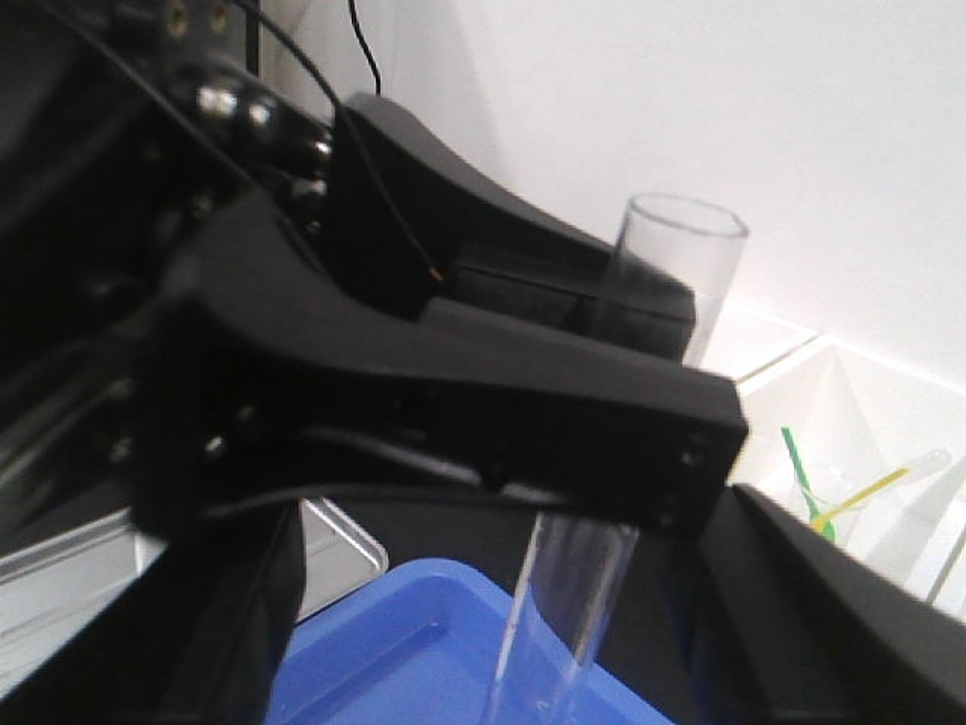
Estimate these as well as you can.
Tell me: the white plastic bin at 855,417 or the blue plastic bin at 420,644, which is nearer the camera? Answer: blue plastic bin
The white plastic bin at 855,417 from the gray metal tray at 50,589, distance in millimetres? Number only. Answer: 584
